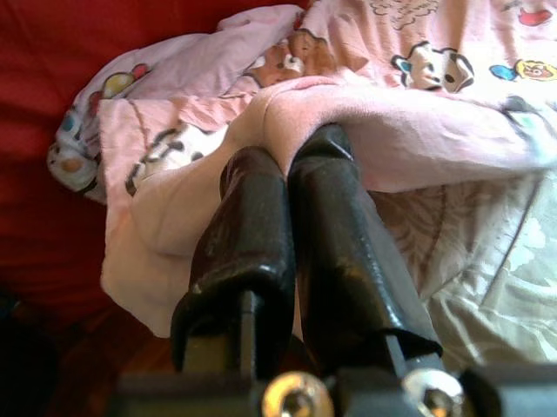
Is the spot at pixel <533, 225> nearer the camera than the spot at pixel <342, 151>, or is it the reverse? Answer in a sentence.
In this photo, of the spot at pixel <533, 225> and the spot at pixel <342, 151>, the one closer to the camera is the spot at pixel <342, 151>.
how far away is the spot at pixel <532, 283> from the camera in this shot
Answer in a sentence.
The depth at the spot at pixel <532, 283> is 385 millimetres.
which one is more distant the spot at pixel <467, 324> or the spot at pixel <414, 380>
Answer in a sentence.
Comparing how far the spot at pixel <467, 324> and the spot at pixel <414, 380> are from the camera, the farther is the spot at pixel <467, 324>.
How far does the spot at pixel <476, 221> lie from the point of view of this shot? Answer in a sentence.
The spot at pixel <476, 221> lies at roughly 435 millimetres from the camera.
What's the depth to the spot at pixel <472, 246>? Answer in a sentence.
The spot at pixel <472, 246> sits 415 millimetres from the camera.
